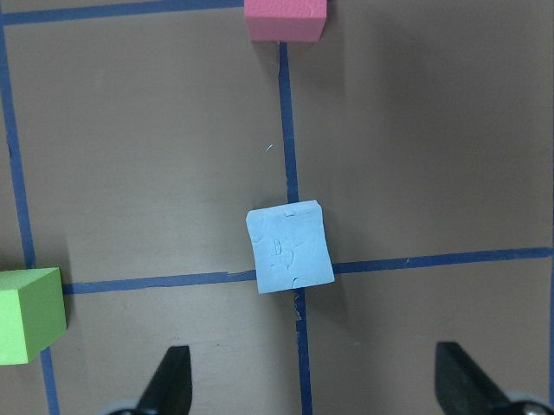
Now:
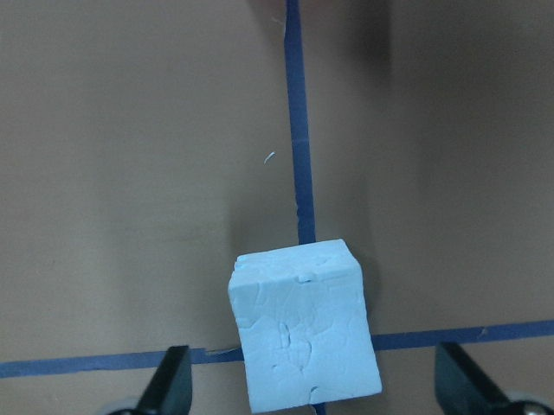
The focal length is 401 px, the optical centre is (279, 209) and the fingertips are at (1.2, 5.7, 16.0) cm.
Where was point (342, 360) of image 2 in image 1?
[311, 262]
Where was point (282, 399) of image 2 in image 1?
[277, 285]
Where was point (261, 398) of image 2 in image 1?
[264, 284]
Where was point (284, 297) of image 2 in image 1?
[277, 225]
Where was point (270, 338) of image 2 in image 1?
[270, 248]
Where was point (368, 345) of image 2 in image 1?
[326, 252]
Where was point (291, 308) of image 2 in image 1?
[281, 231]
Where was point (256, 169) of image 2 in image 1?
[261, 156]
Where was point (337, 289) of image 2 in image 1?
[307, 219]
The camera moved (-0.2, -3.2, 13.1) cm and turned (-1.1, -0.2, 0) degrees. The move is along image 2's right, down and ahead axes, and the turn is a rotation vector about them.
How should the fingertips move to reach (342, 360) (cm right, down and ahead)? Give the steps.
Match in image 1: (311, 262)
Lens distortion: small
With the camera's turn undone = (311, 262) rotated by (1.1, 0.2, 0) degrees = (312, 254)
Disparity in y = 254 - 360 = -106 px
Pixels from centre = 254 - 209 = 45 px
Depth = (focal length * move down - pixels from centre * move ahead) / disparity = (401 * (-3.2) - 45 * 13.1) / (-106) = (-1283.2 - 589.5) / (-106) = -1872.7 / (-106) = 17.7 cm
Right of the camera = (x - centre x) * depth / focal length = (342 - 279) * 17.7 / 401 = 2.8 cm
Down from the camera = (y - centre y) * depth / focal length = (360 - 209) * 17.7 / 401 = 6.7 cm
Offset = (right, down, depth) - fingertips = (2.8, 6.7, 17.7) - (1.2, 5.7, 16.0) = (1.6, 1.0, 1.7) cm
Would closing now pinch that exact spot? maybe
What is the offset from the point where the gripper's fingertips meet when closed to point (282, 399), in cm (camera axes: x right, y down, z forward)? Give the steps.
Match in image 1: (277, 285)
Lens distortion: small
With the camera's turn undone = (277, 285) rotated by (1.1, 0.2, 0) degrees = (278, 277)
Disparity in y = 277 - 399 = -122 px
Pixels from centre = 277 - 209 = 68 px
Depth = (focal length * move down - pixels from centre * move ahead) / disparity = (401 * (-3.2) - 68 * 13.1) / (-122) = (-1283.2 - 890.8) / (-122) = -2174 / (-122) = 17.8 cm
Right of the camera = (x - centre x) * depth / focal length = (282 - 279) * 17.8 / 401 = 0.1 cm
Down from the camera = (y - centre y) * depth / focal length = (399 - 209) * 17.8 / 401 = 8.4 cm
Offset = (right, down, depth) - fingertips = (0.1, 8.4, 17.8) - (1.2, 5.7, 16.0) = (-1.1, 2.7, 1.8) cm
Would closing now pinch that exact spot? no
